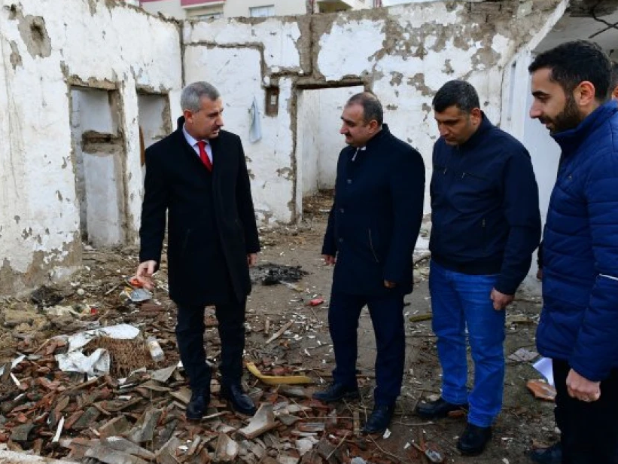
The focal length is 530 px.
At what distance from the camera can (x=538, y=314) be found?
5.91m

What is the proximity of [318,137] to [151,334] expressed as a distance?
11.8 meters

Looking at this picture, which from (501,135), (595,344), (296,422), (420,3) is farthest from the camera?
(420,3)

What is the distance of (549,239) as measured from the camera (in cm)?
243

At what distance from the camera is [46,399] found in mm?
3885

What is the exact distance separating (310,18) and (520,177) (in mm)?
7159

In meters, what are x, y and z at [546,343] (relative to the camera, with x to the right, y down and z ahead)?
(1.07, 0.50, 2.45)

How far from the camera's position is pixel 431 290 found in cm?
357

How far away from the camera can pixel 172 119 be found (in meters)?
9.57

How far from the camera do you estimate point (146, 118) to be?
31.1 ft

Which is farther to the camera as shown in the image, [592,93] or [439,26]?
[439,26]

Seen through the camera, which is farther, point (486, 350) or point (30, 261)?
point (30, 261)

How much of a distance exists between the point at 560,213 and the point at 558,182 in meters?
0.14

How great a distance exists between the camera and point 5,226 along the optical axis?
225 inches

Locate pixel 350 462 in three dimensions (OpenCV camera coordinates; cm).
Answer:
(25, 142, 328)

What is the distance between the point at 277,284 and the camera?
713 cm

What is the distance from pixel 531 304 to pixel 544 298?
401cm

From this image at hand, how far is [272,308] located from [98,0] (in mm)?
5001

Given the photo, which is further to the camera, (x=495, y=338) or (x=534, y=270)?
(x=534, y=270)

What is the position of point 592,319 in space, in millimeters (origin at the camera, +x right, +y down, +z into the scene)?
(1083, 333, 2091)

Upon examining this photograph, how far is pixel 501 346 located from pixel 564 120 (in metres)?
1.55

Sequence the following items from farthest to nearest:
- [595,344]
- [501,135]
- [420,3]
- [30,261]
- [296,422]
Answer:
1. [420,3]
2. [30,261]
3. [296,422]
4. [501,135]
5. [595,344]

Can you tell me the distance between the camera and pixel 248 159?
33.4 feet
